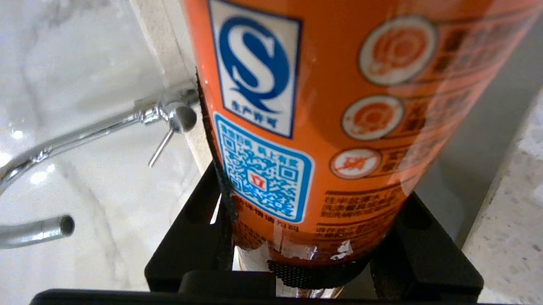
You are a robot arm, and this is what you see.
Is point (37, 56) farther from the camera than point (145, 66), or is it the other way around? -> Point (145, 66) is further.
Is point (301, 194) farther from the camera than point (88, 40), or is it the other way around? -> Point (88, 40) is further.
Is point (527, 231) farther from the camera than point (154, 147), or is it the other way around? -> Point (154, 147) is further.
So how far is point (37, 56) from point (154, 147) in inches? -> Just about 9.0 inches.
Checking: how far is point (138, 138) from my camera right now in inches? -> It's about 20.7 inches away.
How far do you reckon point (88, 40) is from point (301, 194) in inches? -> Approximately 19.8 inches.
